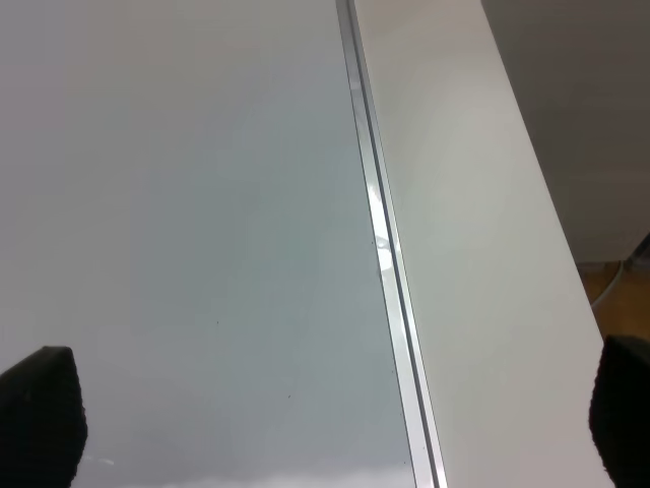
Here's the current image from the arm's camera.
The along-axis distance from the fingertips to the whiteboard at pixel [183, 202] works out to 36.8 centimeters.
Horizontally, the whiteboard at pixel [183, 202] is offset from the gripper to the left.
